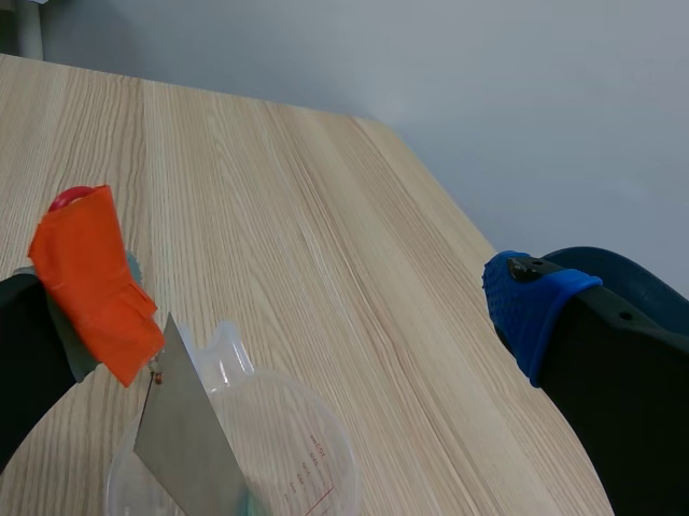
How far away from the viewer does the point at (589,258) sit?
0.47 m.
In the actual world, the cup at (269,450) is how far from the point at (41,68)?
0.53 m.
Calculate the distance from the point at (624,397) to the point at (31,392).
0.11 m.
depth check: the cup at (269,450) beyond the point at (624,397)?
Yes.
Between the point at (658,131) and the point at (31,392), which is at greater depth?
The point at (658,131).
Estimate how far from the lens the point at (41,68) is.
0.49 m.
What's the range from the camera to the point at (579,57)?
0.59 m.
